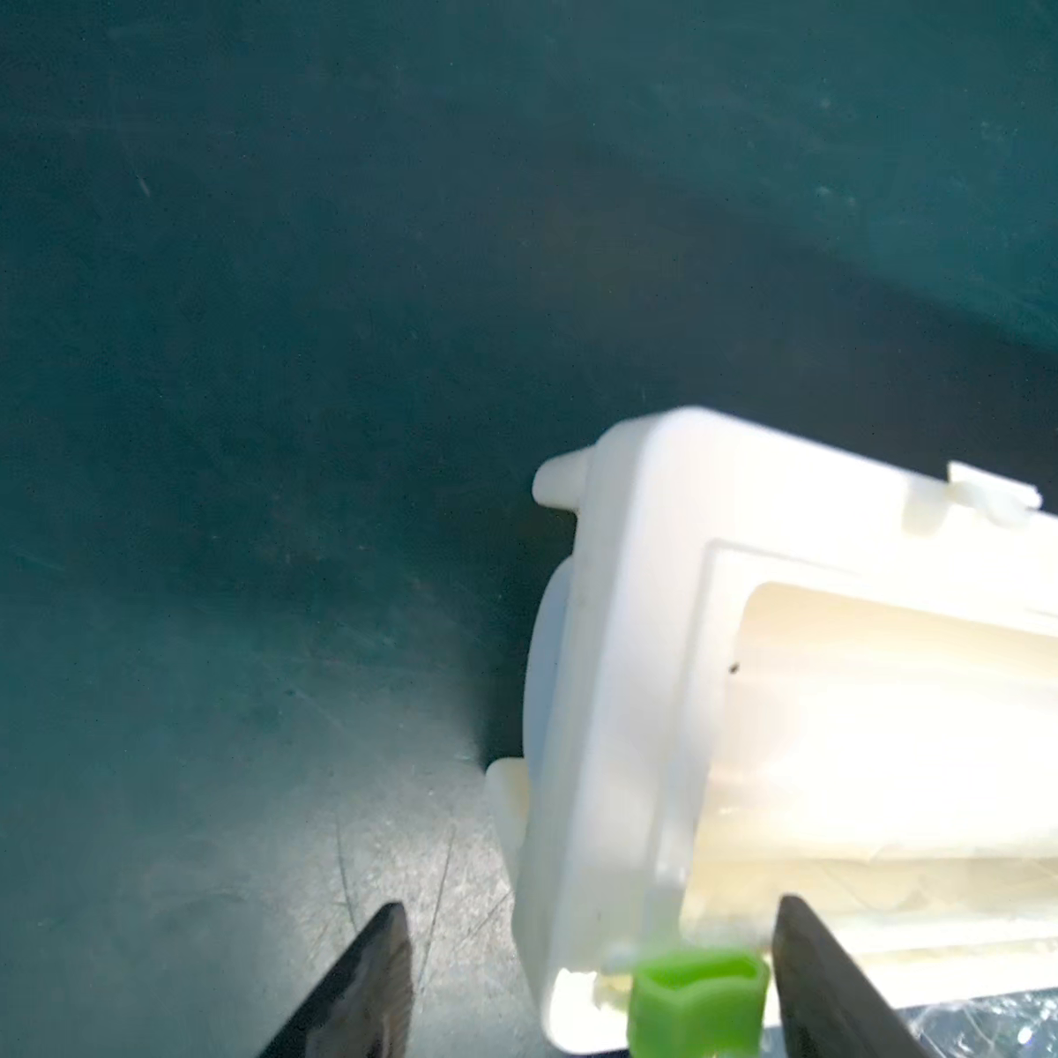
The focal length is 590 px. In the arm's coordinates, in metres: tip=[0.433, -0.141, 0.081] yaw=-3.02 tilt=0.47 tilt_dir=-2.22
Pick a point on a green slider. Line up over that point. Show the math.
Green slider: at (698, 994)
Where the gripper would land: (594, 886)
Error right in the picture ≈ 0.012 m
Error up in the picture ≈ -0.010 m
Picture right, in the arm's axes = (cos(yaw), sin(yaw)) = (cos(-3.02), sin(-3.02)) = (-0.993, -0.121)
Picture up, in the arm's axes = (-sin(yaw), cos(yaw)) = (0.121, -0.993)
Move = error right · picture right + error up · picture up = 0.012 · (-0.993, -0.121) + (-0.010) · (0.121, -0.993) = (-0.013, 0.008) m
New position = tip + move = (0.433, -0.141) + (-0.013, 0.008) = (0.420, -0.133) m
Length of the move = √((-0.013)² + 0.008²) = 0.015 m
Lined up before the move (within 0.02 m)? 0.015 < 0.02, so yes
